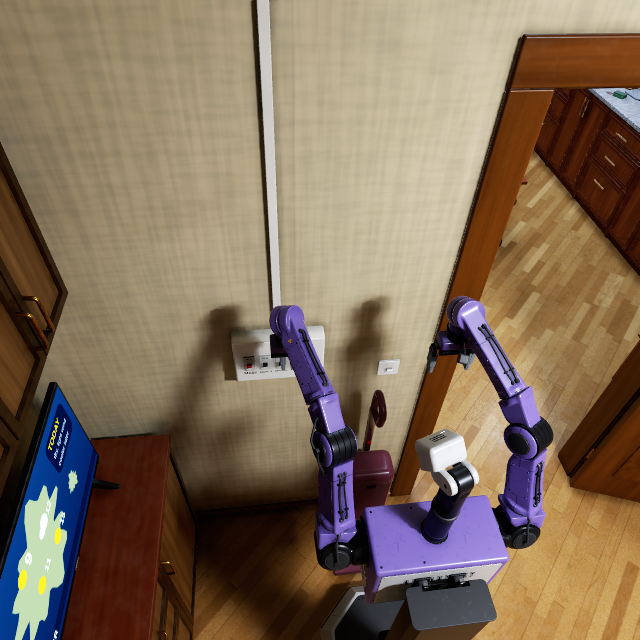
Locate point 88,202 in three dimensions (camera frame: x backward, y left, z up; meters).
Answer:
(-1.249, 0.572, 0.291)

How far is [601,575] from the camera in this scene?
2427 mm

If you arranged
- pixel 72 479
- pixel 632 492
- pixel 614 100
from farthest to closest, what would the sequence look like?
pixel 614 100, pixel 632 492, pixel 72 479

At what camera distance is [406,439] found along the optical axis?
2257 mm

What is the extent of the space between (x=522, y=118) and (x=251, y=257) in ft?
2.546

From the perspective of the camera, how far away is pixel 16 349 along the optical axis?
106.7cm

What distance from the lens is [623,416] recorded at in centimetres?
229.0

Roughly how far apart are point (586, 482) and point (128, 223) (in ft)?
8.474

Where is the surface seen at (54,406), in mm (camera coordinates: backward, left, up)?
(-1440, 757, -247)

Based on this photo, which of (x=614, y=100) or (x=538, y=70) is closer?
(x=538, y=70)

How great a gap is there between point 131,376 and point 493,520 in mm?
1226

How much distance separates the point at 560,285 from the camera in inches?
152.89

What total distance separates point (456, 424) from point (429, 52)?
2.320 metres

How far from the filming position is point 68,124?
1107mm

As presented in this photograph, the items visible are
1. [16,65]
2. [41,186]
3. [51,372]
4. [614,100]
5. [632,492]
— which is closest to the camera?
[16,65]

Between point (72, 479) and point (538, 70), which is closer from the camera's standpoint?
point (538, 70)

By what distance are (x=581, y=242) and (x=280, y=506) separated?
132.13 inches

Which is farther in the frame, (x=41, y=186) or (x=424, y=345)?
(x=424, y=345)

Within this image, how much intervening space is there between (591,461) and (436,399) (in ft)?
3.557

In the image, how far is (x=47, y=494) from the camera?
4.466 ft

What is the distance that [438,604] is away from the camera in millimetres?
1173

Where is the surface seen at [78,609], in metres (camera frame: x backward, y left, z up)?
(-1.488, 0.712, -0.853)

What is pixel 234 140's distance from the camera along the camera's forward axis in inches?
46.38
